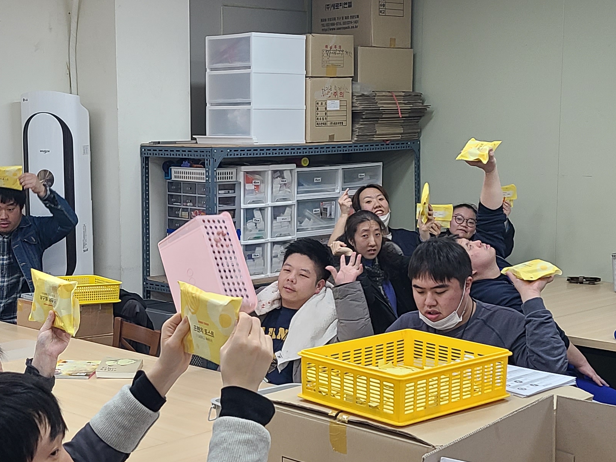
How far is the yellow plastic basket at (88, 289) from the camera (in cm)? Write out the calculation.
Edge pixels: (64, 276), (118, 300)
Real size ≈ 30.4 cm
Apparent size = √((118 - 64)² + (300 - 276)²) = 59 px
Focal length ≈ 1160 px
Depth = focal length · real size / apparent size = 1160 · 30.4 / 59 = 597.7 cm
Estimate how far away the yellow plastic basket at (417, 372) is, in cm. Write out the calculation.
Edge pixels: (301, 374), (505, 381)
Real size ≈ 45.2 cm
Apparent size = √((505 - 301)² + (381 - 374)²) = 204 px
Depth = focal length · real size / apparent size = 1160 · 45.2 / 204 = 257.0 cm
